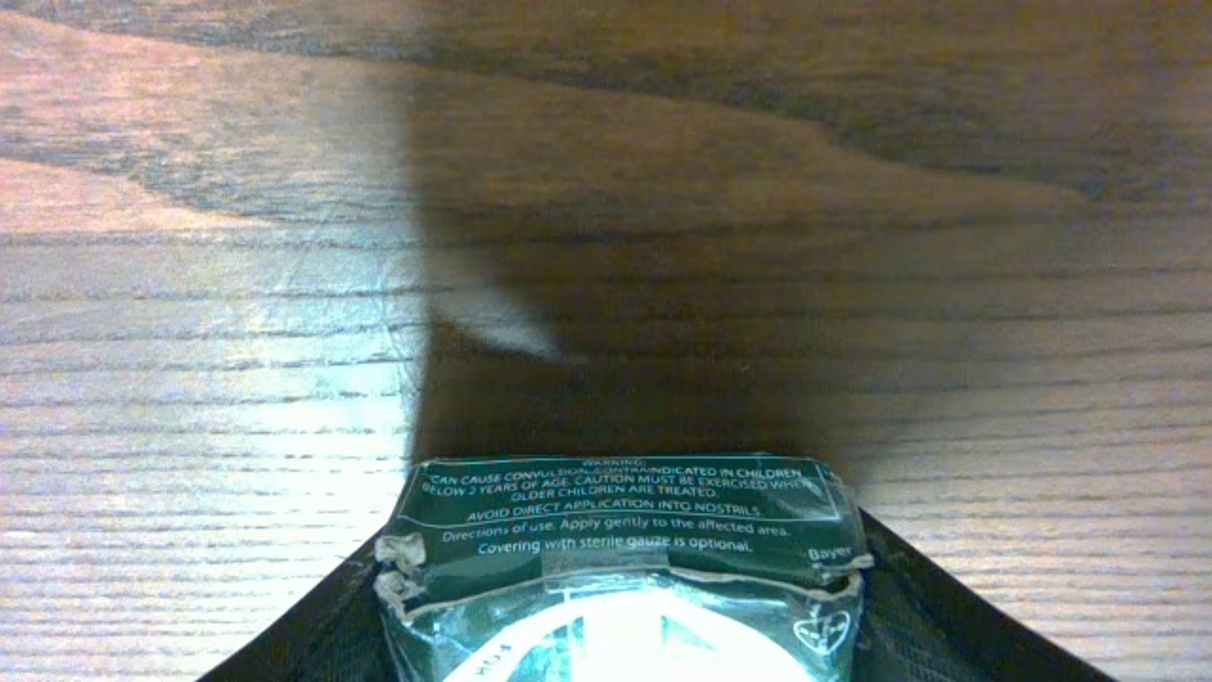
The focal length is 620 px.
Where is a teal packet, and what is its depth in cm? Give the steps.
Location: (578, 569)
Edges: (381, 568), (860, 568)
Size in the image = 860 - 381 = 479 px
Physical size ≈ 5.8 cm
Depth = focal length × physical size / size in the image = 620 × 5.8 / 479 = 7.5 cm
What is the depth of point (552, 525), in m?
0.07
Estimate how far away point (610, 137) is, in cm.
7.5
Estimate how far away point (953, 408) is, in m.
0.09
